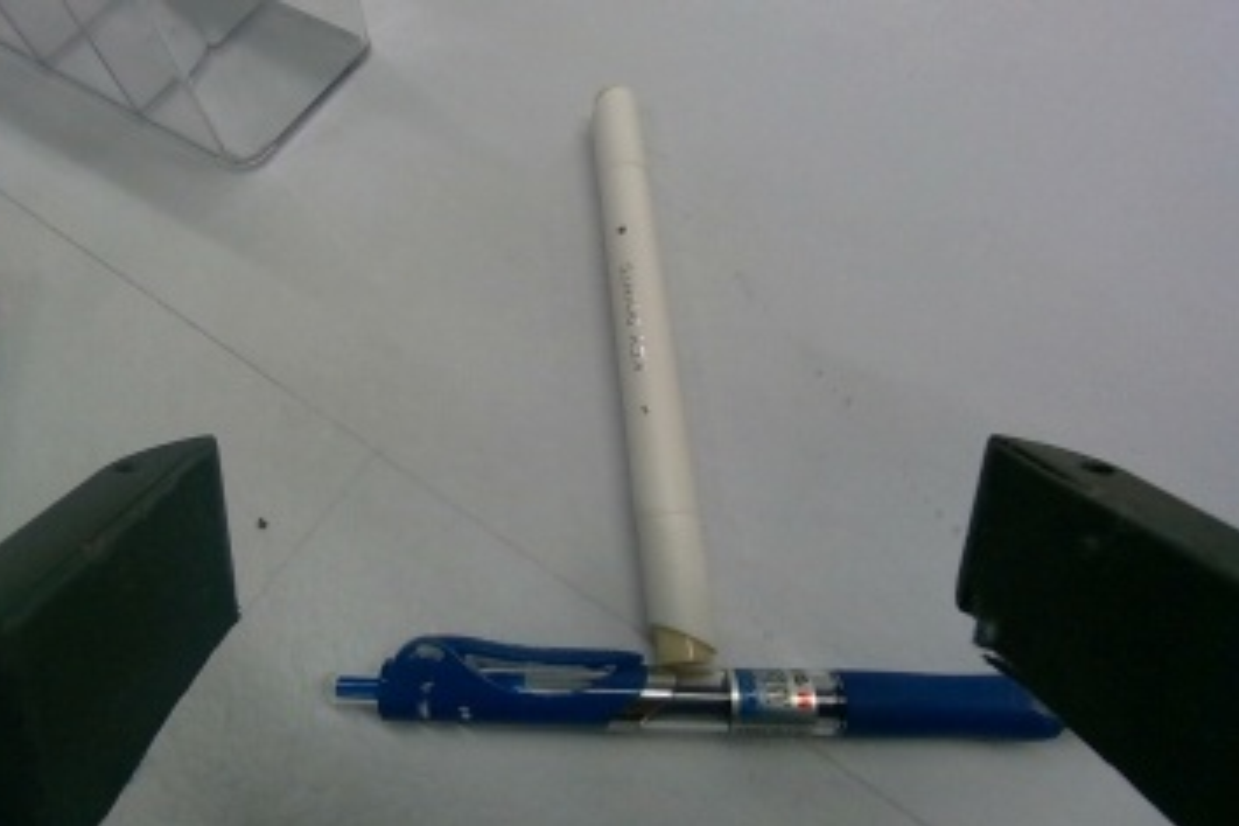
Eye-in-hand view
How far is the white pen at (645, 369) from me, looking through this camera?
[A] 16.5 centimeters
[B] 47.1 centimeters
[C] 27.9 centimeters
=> [A] 16.5 centimeters
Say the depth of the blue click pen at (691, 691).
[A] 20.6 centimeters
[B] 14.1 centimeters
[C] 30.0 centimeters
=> [B] 14.1 centimeters
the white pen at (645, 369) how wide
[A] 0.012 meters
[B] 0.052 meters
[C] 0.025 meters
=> [A] 0.012 meters
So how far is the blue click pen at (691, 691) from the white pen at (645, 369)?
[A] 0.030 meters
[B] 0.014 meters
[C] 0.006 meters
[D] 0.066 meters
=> [D] 0.066 meters
